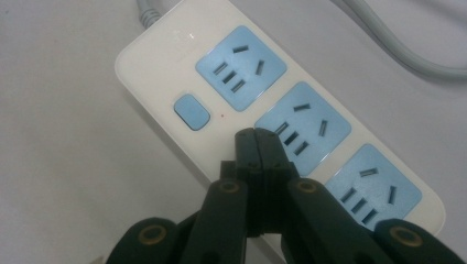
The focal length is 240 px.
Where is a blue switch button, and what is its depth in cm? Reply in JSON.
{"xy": [192, 112], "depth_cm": 11.5}
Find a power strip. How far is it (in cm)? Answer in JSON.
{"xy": [213, 78], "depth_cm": 11.8}
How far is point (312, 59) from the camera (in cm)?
15.0
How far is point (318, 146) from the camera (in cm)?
11.1
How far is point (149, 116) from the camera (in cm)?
14.6
